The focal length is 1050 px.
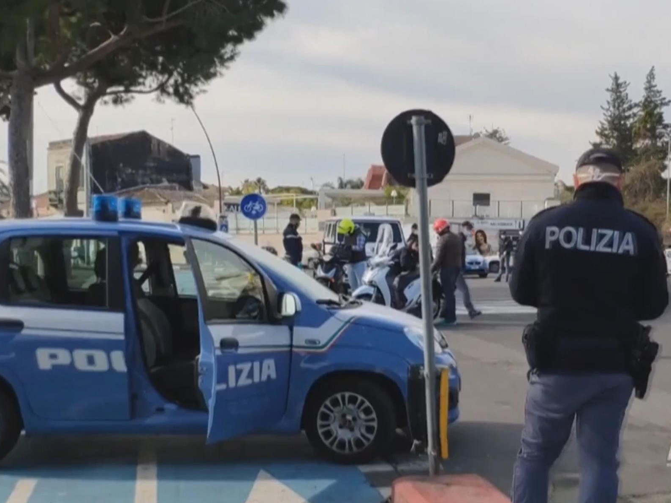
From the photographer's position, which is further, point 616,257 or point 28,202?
point 28,202

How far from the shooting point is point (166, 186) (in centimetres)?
7662

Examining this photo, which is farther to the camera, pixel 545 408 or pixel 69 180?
pixel 69 180

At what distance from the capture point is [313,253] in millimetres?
27874

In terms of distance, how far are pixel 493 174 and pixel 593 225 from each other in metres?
63.7

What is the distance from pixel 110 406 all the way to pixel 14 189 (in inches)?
671

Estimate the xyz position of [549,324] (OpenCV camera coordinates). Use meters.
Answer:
(0.89, 0.31, 4.32)

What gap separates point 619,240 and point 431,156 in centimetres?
239

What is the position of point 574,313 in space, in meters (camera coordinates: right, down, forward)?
(0.98, 0.26, 4.27)

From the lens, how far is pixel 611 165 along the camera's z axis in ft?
14.3

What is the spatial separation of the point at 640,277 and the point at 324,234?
2444 cm

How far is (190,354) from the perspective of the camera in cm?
766

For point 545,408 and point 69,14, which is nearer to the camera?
point 545,408

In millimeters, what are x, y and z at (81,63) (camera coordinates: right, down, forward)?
(-5397, -4022, 23202)

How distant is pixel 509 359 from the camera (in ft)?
41.8

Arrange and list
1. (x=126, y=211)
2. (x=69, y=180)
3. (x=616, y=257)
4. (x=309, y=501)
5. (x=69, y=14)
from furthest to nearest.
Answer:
1. (x=69, y=180)
2. (x=69, y=14)
3. (x=126, y=211)
4. (x=309, y=501)
5. (x=616, y=257)

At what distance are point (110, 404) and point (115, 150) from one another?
7284cm

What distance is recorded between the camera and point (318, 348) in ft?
22.9

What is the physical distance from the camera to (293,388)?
6.96 metres

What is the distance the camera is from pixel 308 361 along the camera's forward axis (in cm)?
697

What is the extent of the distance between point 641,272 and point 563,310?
366 millimetres

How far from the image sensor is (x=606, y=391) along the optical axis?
431cm

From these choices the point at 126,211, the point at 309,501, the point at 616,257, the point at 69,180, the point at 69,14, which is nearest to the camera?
the point at 616,257
